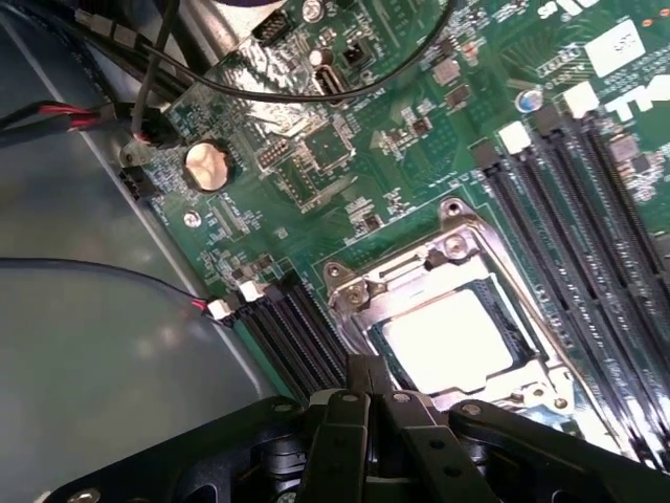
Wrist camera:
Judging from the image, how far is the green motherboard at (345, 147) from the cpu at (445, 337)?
3.4 inches

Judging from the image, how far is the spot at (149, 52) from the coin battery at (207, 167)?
2.0 inches

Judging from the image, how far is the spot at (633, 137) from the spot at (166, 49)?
7.5 inches

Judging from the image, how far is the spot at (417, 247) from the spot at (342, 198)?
1.4 inches

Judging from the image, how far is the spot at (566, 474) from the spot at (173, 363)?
5.7 inches

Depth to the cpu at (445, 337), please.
6.6 inches

